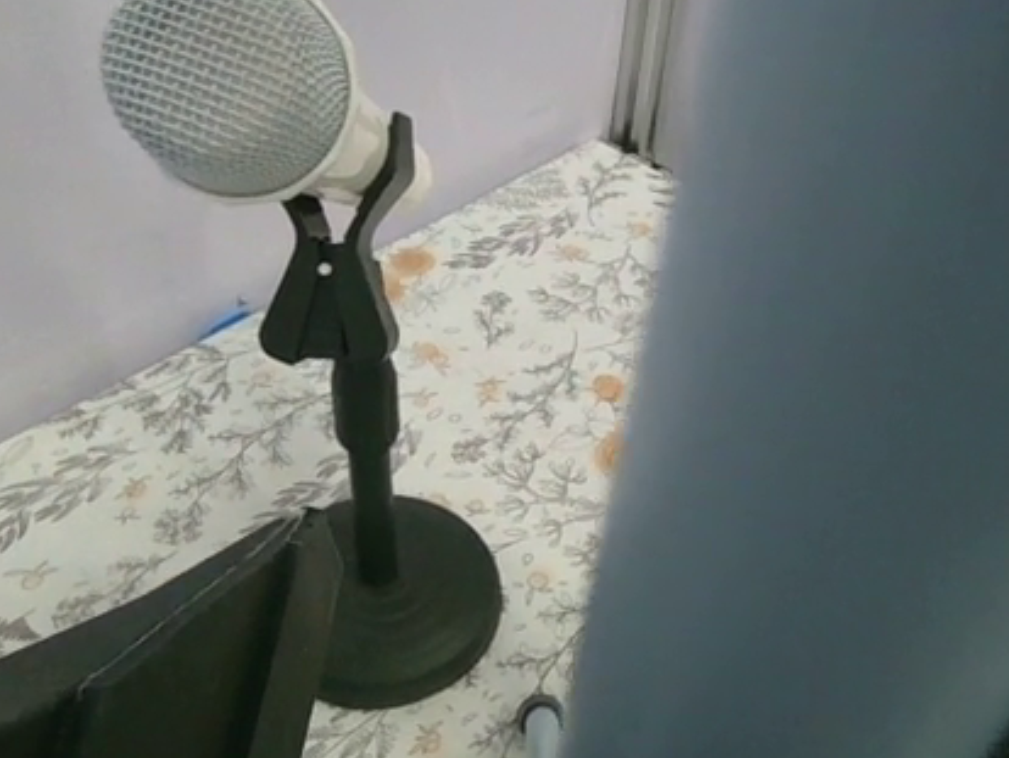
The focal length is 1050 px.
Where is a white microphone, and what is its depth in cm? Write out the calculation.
Pixel: (240, 101)
Opposite edges: (102, 78), (358, 84)
Apparent size = √((358 − 102)² + (84 − 78)²) = 256 px
Real size ≈ 4.9 cm
Depth = focal length × real size / apparent size = 1050 × 4.9 / 256 = 20.1 cm
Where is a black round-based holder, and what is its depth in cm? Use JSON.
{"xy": [417, 603], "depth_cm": 46.1}
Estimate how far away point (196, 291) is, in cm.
59.0
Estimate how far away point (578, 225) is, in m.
0.719
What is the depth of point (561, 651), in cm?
47.2
